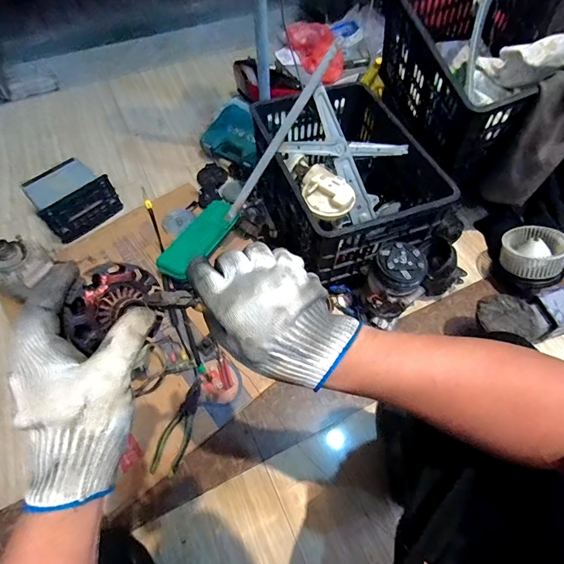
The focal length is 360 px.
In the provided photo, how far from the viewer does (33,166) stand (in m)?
1.30

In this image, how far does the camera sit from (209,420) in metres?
0.79

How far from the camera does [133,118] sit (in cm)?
139.1

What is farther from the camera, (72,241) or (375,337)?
(72,241)

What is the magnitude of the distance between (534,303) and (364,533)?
2.089 feet

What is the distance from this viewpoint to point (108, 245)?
1061 mm

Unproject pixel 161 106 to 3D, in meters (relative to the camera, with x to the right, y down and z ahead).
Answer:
(-0.485, -0.706, 1.445)

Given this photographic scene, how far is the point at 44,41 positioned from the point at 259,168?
82.93 inches

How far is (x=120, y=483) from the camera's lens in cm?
72.4

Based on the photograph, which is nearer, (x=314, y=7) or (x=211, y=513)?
(x=211, y=513)

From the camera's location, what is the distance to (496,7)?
994 mm

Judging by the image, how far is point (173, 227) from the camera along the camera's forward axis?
3.543 feet

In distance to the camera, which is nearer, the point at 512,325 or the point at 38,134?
the point at 512,325

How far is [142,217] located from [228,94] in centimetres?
69.5

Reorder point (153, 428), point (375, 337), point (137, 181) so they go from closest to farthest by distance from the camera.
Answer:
point (375, 337), point (153, 428), point (137, 181)

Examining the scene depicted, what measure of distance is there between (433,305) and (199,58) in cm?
145.8

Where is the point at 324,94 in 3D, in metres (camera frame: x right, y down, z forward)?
(0.095, -0.421, 0.804)

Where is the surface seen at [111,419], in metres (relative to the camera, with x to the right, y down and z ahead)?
(-0.114, 0.092, 0.240)

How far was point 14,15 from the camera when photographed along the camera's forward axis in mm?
1998

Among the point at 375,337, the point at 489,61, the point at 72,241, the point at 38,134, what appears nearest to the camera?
the point at 375,337

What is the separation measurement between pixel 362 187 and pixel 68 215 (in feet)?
2.71

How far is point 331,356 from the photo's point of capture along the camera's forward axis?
0.29 meters

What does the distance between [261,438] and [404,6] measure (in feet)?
3.49
